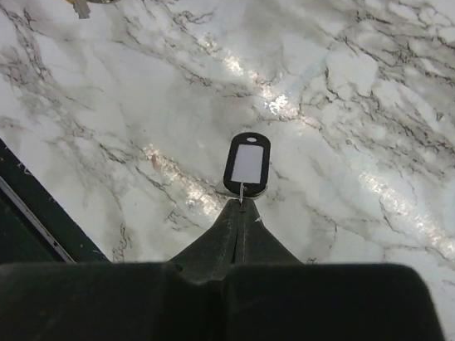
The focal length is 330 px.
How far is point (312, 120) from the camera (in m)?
0.261
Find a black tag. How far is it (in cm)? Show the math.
Pixel: (247, 160)
Opposite edges: (226, 160), (268, 168)
Apparent span = sqrt((268 - 226)^2 + (168 - 160)^2) = 43 px
Actual span ≈ 2.2 cm
Distance = focal length * actual span / apparent span = 330 * 2.2 / 43 = 16.9 cm
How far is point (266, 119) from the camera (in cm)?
26.6
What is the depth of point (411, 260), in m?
0.247
